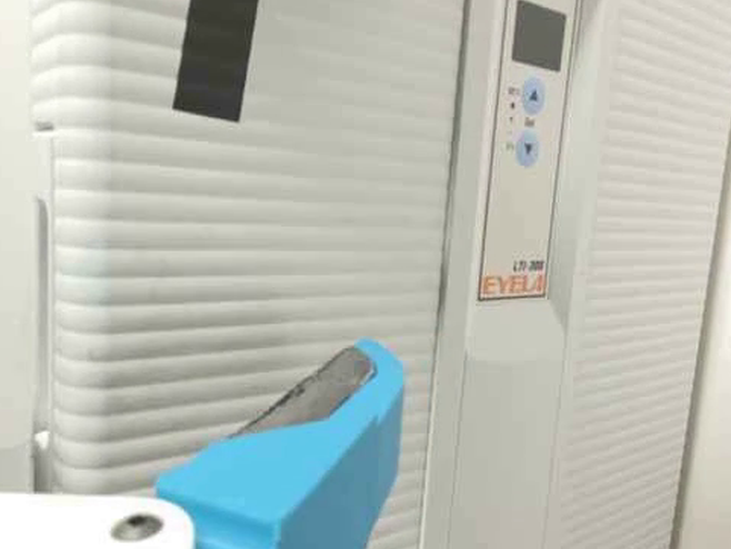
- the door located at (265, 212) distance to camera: 204 millimetres
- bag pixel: not in view
